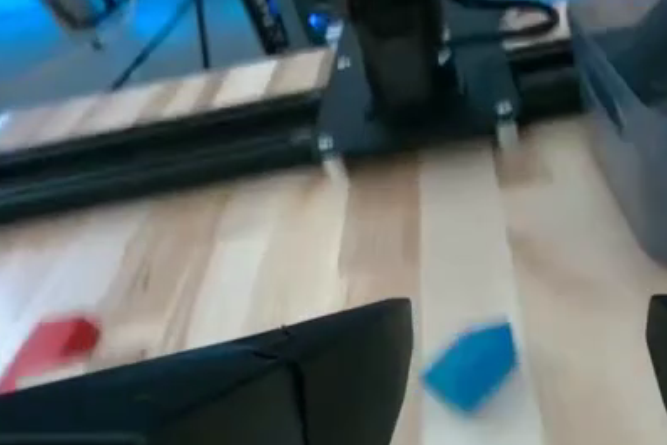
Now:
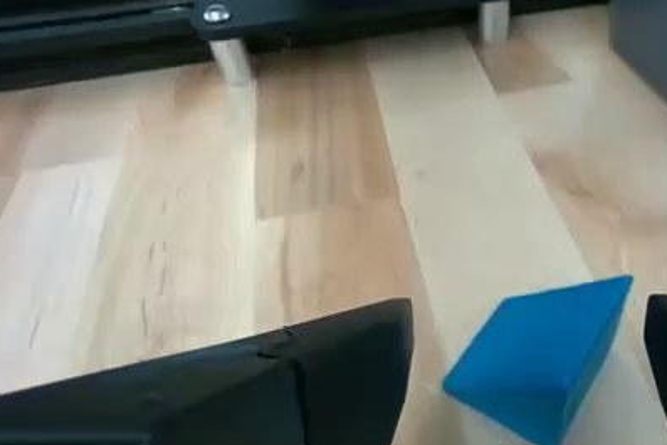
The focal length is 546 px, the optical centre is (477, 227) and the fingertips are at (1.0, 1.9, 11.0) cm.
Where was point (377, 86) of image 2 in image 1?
[423, 184]
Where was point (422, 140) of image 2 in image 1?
[442, 225]
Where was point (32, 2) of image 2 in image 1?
[223, 130]
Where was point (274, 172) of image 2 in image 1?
[351, 245]
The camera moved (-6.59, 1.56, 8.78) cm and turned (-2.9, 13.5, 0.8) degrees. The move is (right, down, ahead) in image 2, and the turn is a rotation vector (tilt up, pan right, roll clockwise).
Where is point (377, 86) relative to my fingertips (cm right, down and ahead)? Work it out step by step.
Same point in image 1: (423, 184)
Lens distortion: small
Without the rotation = (423, 184) rotated by (2.9, -13.5, -0.8) degrees = (286, 155)
Disparity in x = 286 − 377 = -91 px
Pixels from centre = 286 − 477 = -191 px
Depth = (focal length × move right − pixels from centre × move ahead) / disparity = (546 × (-6.59) − (-191) × 8.78) / (-91) = (-3598.14 − (-1676.98)) / (-91) = -1921.16 / (-91) = 21.1 cm
Right of the camera = (x − centre x) × depth / focal length = (377 − 477) × 21.1 / 546 = -3.9 cm
Down from the camera = (y − centre y) × depth / focal length = (86 − 227) × 21.1 / 546 = -5.4 cm
From the fingertips = (right, down, depth) − fingertips = (-3.9, -5.4, 21.1) − (1.0, 1.9, 11.0) = (-4.9, -7.3, 10.1) cm
Is that point where the fingertips would close? no
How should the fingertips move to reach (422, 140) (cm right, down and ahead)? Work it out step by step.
Same point in image 1: (442, 225)
Lens distortion: small
Without the rotation = (442, 225) rotated by (2.9, -13.5, -0.8) degrees = (308, 198)
Disparity in x = 308 − 422 = -114 px
Pixels from centre = 308 − 477 = -169 px
Depth = (focal length × move right − pixels from centre × move ahead) / disparity = (546 × (-6.59) − (-169) × 8.78) / (-114) = (-3598.14 − (-1483.82)) / (-114) = -2114.32 / (-114) = 18.5 cm
Right of the camera = (x − centre x) × depth / focal length = (422 − 477) × 18.5 / 546 = -1.9 cm
Down from the camera = (y − centre y) × depth / focal length = (140 − 227) × 18.5 / 546 = -2.9 cm
From the fingertips = (right, down, depth) − fingertips = (-1.9, -2.9, 18.5) − (1.0, 1.9, 11.0) = (-2.9, -4.8, 7.5) cm
Is that point where the fingertips would close? no
